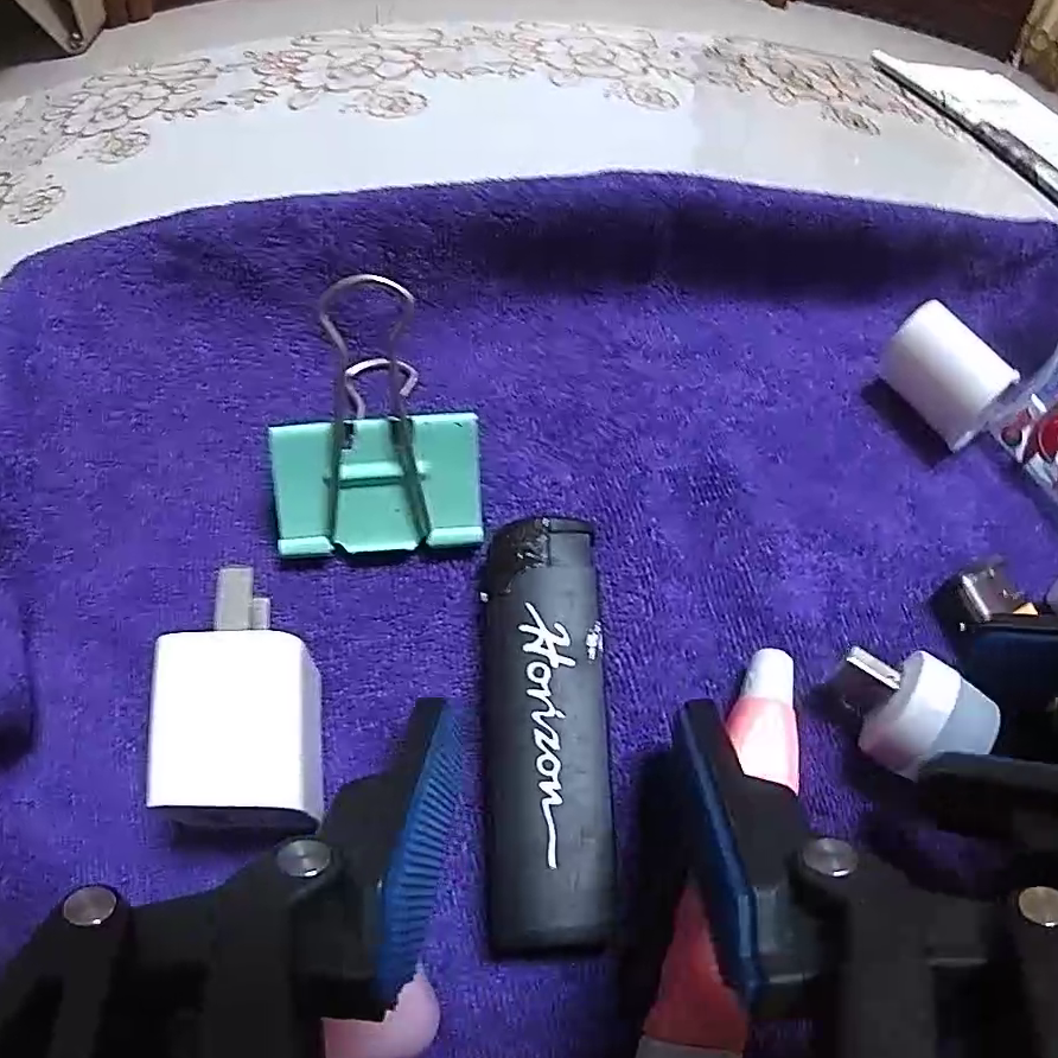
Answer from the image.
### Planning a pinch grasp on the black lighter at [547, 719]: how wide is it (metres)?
0.021 metres.

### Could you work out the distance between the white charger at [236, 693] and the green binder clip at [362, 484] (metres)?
0.051 metres.

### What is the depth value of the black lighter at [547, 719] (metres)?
0.121 metres.

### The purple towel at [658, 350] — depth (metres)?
0.184 metres.

